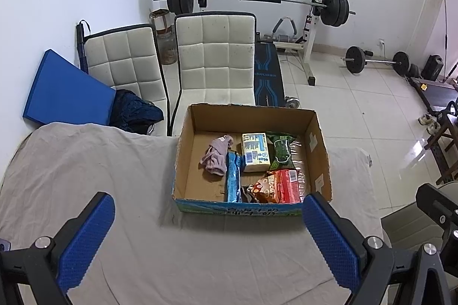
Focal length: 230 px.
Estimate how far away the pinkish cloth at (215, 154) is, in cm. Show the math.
True span ≈ 8.8 cm
Edges: (211, 173), (219, 137)
Span in pixels = √((219 − 211)² + (173 − 137)²) = 37 px
Depth = focal length × true span ÷ span in pixels = 230 × 8.8 ÷ 37 = 54.7 cm
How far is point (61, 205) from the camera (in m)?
0.457
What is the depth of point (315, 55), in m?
2.001
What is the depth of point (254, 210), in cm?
42.1
